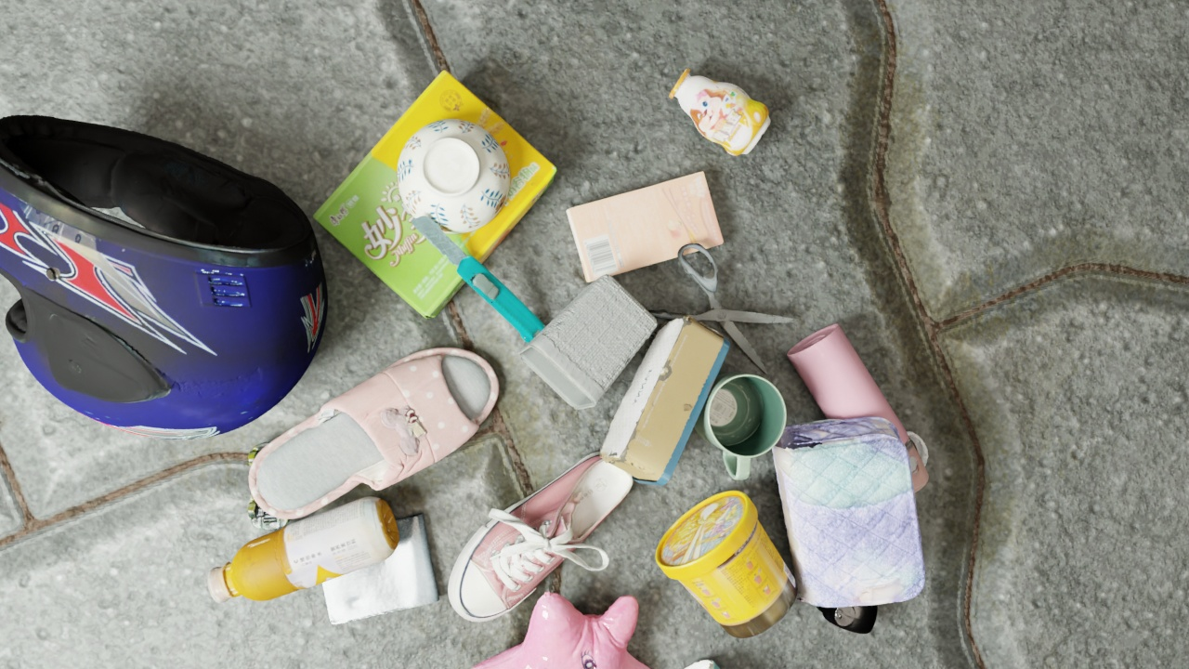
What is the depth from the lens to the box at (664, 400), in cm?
88.3
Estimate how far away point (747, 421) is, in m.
0.863
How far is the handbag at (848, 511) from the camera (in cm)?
89.8
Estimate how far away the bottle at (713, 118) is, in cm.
92.7
